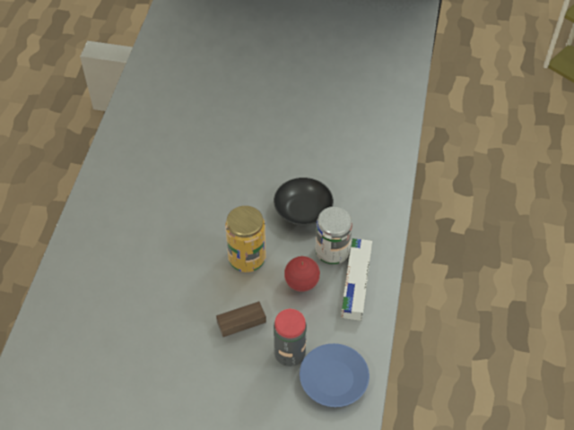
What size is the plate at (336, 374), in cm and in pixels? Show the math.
Actual span ≈ 14.8 cm
Endpoints: (300, 374), (369, 374)
Apparent span = 369 - 300 = 69 px
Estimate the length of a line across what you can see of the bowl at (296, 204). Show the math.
Actual span ≈ 13.4 cm
Endpoints: (283, 218), (320, 182)
Apparent span = √((320 - 283)² + (218 - 182)²) = 52 px
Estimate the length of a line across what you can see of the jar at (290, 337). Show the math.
Actual span ≈ 6.5 cm
Endpoints: (273, 337), (305, 337)
Apparent span = 305 - 273 = 32 px
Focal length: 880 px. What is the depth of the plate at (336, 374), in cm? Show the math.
Depth = focal length × actual span / apparent span = 880 × 14.8 / 69 = 188.8 cm
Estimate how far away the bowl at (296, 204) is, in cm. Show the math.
Depth = focal length × actual span / apparent span = 880 × 13.4 / 52 = 226.8 cm
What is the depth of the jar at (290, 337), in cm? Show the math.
Depth = focal length × actual span / apparent span = 880 × 6.5 / 32 = 178.8 cm
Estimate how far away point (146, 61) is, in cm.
248.5
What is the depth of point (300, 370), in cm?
189.1
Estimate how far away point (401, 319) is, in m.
2.784
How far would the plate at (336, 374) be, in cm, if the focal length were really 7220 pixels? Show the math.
Depth = focal length × actual span / apparent span = 7220 × 14.8 / 69 = 1548.6 cm
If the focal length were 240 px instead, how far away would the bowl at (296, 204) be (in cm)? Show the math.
Depth = focal length × actual span / apparent span = 240 × 13.4 / 52 = 61.8 cm
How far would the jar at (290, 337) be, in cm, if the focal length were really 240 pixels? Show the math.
Depth = focal length × actual span / apparent span = 240 × 6.5 / 32 = 48.8 cm
